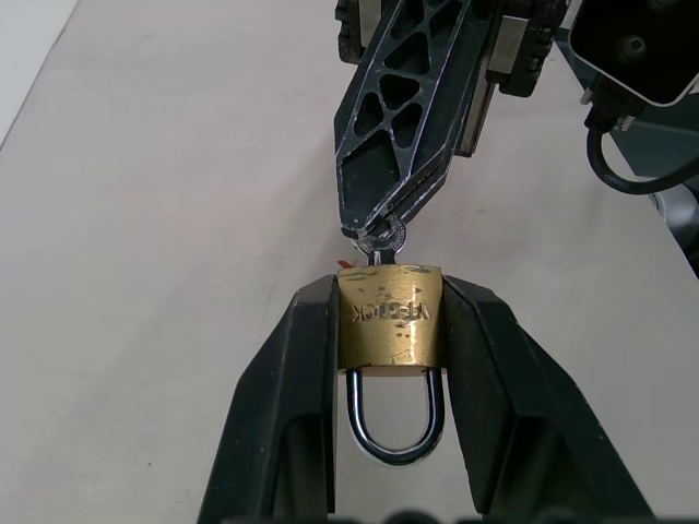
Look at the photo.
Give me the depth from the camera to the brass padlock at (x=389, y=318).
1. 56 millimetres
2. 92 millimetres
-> 2
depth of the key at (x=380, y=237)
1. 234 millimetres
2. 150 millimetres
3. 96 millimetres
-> 3
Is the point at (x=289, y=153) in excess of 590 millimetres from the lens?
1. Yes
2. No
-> 2
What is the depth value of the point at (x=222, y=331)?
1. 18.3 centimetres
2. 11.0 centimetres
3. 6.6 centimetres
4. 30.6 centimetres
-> 1
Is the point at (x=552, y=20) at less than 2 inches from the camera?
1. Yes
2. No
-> 2
